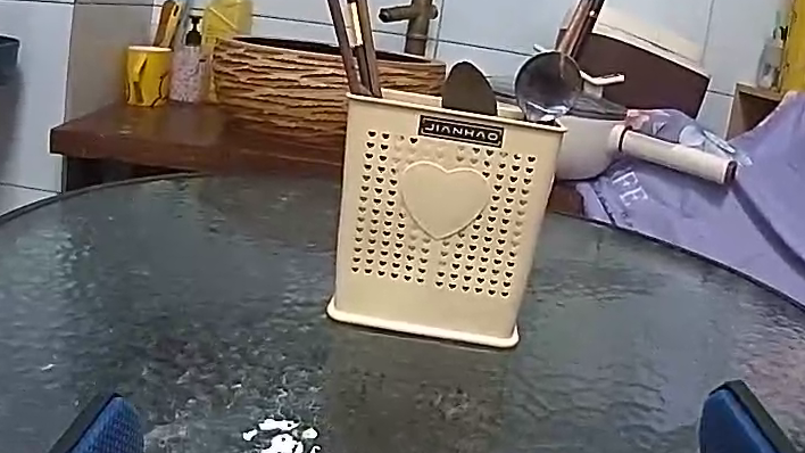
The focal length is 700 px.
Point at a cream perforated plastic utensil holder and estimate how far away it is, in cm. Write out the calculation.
Location: (439, 219)
Endpoints: (414, 334), (456, 111)
Size in pixels = sqrt((456 - 414)^2 + (334 - 111)^2) = 227 px
Real size ≈ 15.6 cm
Depth = focal length * real size / size in pixels = 700 * 15.6 / 227 = 48.1 cm
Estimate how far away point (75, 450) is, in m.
0.091
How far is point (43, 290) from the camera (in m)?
0.436
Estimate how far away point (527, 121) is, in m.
0.438
